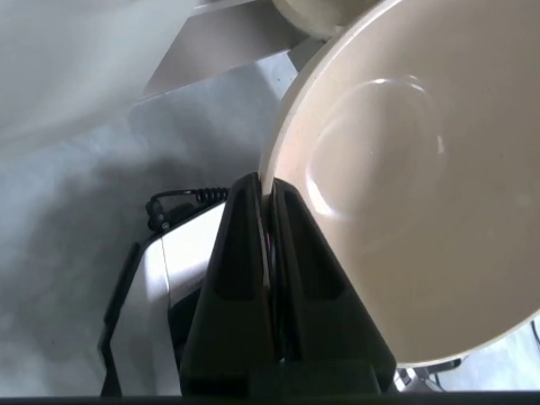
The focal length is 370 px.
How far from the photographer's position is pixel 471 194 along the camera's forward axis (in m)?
0.188

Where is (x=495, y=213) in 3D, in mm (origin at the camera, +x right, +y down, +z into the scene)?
(108, 5, 185)

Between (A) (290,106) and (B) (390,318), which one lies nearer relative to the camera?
(A) (290,106)

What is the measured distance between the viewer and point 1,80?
276 mm

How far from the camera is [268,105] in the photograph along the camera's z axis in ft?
2.677

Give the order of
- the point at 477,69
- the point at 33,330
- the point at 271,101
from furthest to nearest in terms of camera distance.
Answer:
the point at 271,101 → the point at 33,330 → the point at 477,69

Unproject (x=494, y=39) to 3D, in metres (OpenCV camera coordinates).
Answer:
(0.088, -0.064, 0.152)

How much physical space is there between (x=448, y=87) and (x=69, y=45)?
0.272 meters

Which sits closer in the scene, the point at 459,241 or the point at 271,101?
the point at 459,241

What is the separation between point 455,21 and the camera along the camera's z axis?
148mm

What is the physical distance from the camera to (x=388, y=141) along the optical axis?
0.184m

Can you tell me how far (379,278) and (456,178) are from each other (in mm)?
62

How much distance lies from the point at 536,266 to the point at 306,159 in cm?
11.4

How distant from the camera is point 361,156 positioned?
0.184 m

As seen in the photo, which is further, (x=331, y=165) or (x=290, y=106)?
(x=331, y=165)

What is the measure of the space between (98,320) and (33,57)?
1.671 ft

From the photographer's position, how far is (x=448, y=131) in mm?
183

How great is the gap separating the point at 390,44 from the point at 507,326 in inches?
5.19

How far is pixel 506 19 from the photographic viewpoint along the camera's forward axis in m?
0.145

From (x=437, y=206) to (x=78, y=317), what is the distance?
2.097 feet

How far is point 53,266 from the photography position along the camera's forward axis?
23.58 inches

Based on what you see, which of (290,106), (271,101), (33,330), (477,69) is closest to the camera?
(290,106)

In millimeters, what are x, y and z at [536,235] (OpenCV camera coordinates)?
(121, 15, 177)
